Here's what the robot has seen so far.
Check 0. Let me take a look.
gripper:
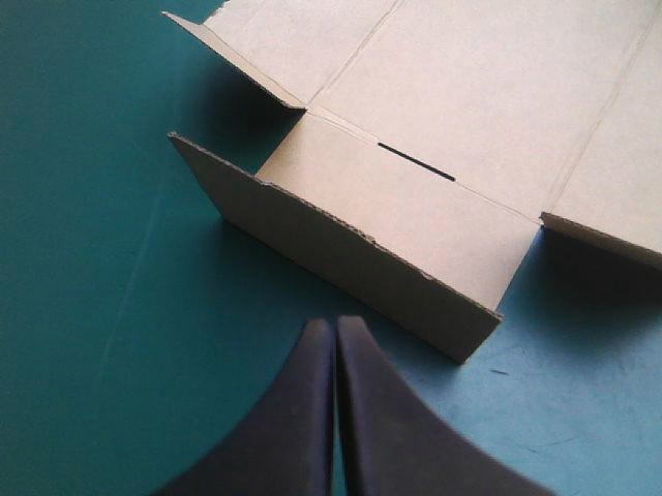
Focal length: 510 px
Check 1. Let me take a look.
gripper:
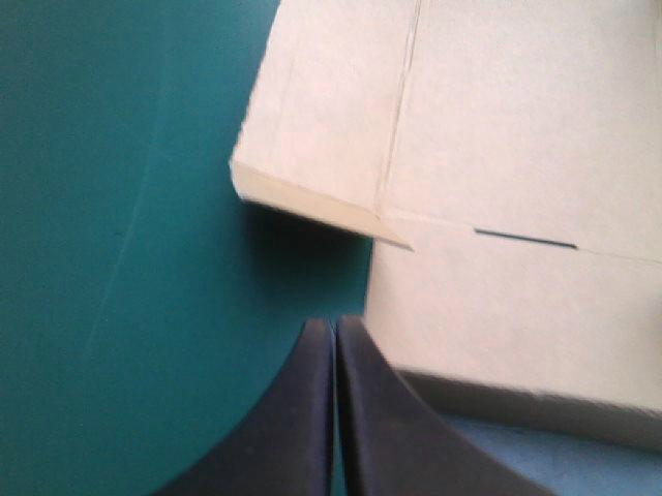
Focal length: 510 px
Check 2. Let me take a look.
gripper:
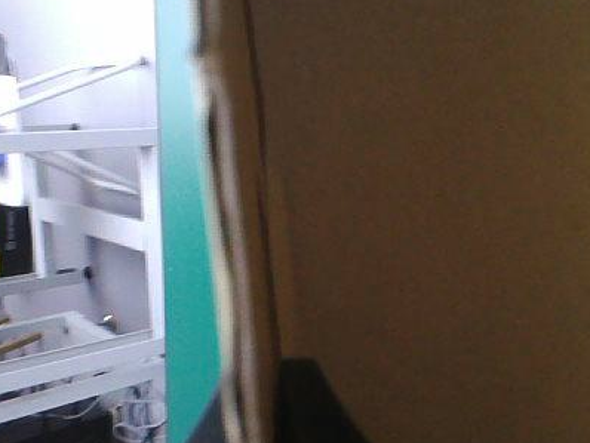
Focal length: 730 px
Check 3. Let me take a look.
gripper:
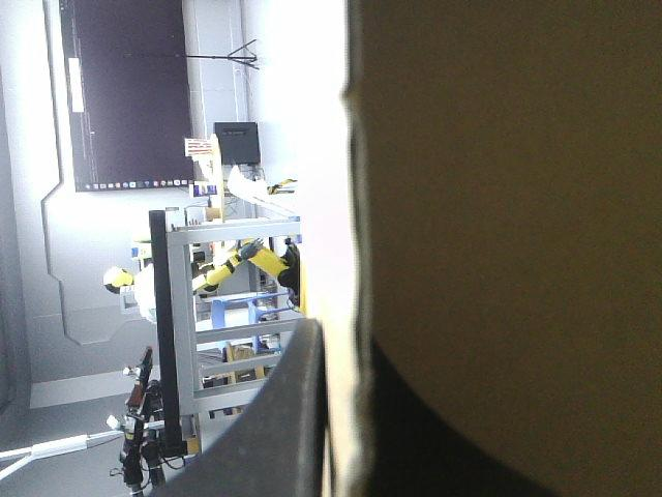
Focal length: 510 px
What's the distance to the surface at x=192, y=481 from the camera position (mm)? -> 61mm
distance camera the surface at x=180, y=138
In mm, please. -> 4625mm
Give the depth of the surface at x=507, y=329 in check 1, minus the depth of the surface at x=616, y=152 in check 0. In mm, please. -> -46mm
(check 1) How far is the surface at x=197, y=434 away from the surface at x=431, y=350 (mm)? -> 135mm
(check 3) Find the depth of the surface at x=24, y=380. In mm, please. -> 4425mm
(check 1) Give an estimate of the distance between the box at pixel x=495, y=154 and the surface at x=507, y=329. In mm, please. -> 115mm
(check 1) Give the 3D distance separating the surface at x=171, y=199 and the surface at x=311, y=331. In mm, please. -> 254mm
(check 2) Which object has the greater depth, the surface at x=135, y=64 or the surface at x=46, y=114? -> the surface at x=46, y=114
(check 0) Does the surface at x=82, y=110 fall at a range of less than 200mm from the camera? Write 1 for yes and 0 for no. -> 0
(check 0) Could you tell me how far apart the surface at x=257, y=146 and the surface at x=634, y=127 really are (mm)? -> 253mm
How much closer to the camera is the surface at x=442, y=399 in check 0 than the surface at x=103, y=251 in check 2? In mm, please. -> 2240mm
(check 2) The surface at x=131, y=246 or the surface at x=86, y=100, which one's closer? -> the surface at x=131, y=246
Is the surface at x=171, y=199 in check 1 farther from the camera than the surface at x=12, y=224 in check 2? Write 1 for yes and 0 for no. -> 0
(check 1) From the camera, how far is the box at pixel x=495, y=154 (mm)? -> 335mm
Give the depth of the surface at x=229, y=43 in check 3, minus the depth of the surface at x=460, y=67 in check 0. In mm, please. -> 4296mm
